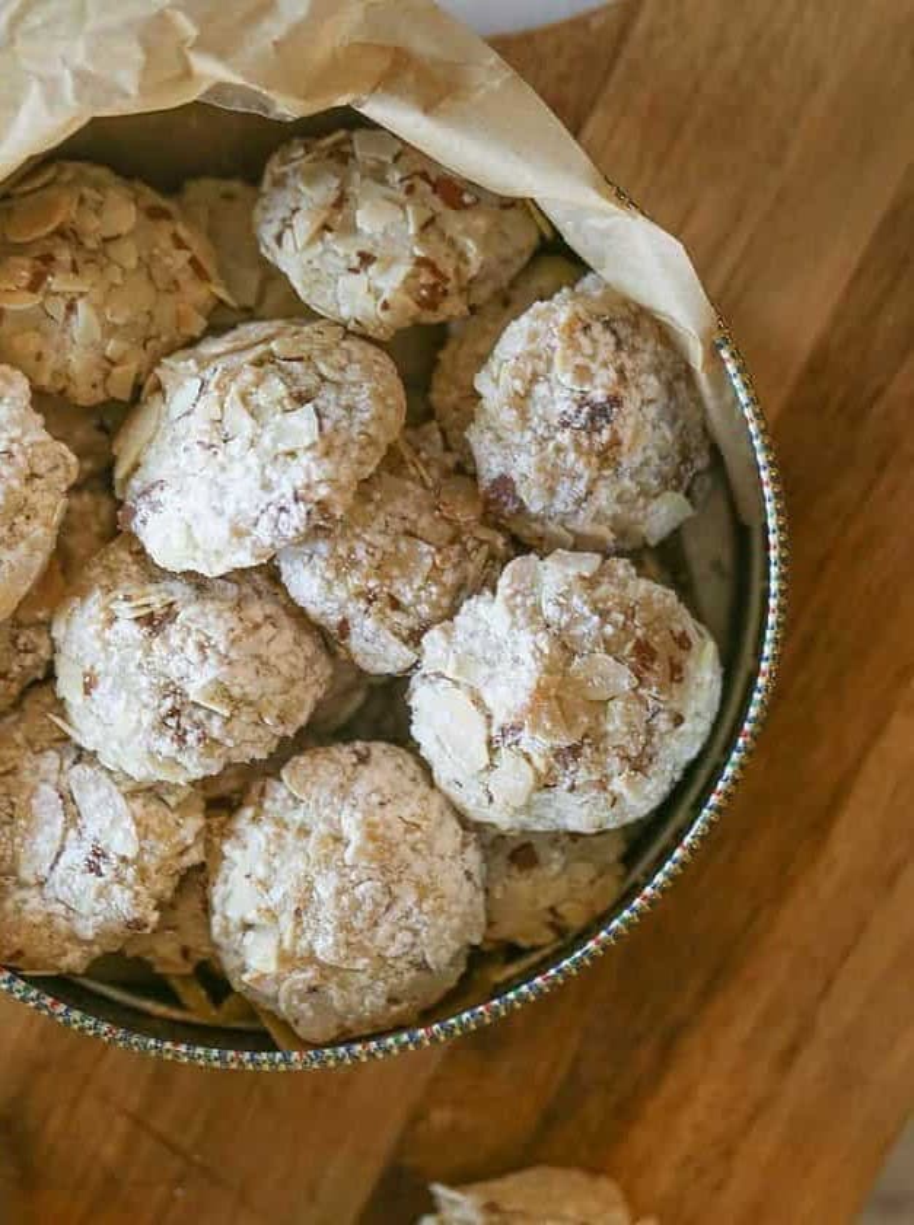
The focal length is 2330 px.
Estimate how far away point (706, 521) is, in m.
0.398
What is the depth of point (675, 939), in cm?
41.8
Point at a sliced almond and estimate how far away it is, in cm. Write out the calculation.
Location: (454, 725)
Edges: (424, 686), (484, 767)
Size in pixels = √((484 - 424)² + (767 - 686)²) = 101 px
True size ≈ 1.6 cm
Depth = focal length × true size / size in pixels = 2330 × 1.6 / 101 = 36.9 cm
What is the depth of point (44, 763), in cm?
38.2
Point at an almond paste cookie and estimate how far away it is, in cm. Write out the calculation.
Location: (564, 696)
Edges: (419, 745), (713, 643)
Size in pixels = √((713 - 419)² + (745 - 643)²) = 311 px
True size ≈ 4.9 cm
Depth = focal length × true size / size in pixels = 2330 × 4.9 / 311 = 36.7 cm
